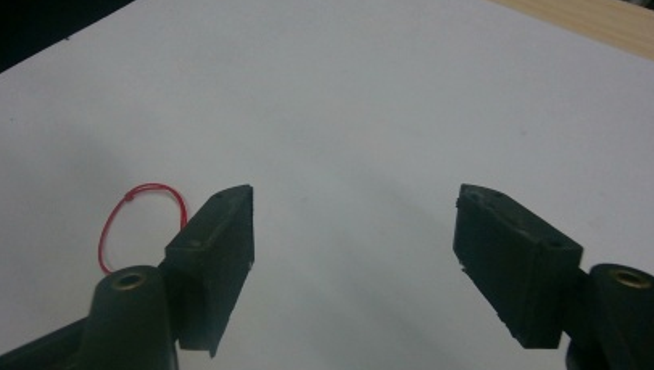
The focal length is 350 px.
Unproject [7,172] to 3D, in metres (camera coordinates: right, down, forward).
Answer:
(-0.192, -0.007, 0.207)

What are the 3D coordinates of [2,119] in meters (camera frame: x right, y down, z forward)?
(-0.214, -0.043, 0.228)

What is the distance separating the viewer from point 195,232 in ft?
0.246

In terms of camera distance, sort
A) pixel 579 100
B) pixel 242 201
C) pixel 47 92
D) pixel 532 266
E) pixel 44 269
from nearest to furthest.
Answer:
pixel 532 266 < pixel 242 201 < pixel 44 269 < pixel 579 100 < pixel 47 92

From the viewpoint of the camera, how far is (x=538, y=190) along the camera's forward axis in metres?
0.185

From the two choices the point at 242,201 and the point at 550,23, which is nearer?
the point at 242,201

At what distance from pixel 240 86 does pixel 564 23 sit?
23.4 cm

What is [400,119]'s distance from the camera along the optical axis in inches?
8.39

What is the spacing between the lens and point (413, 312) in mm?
157

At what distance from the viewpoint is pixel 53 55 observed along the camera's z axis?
10.15 inches

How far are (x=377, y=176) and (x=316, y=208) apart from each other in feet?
0.127

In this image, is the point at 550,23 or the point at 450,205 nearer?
the point at 450,205

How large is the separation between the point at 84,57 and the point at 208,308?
272 mm

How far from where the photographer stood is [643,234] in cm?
17.0

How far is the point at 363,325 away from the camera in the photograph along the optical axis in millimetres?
155

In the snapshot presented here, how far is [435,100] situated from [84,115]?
0.747ft

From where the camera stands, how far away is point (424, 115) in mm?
214
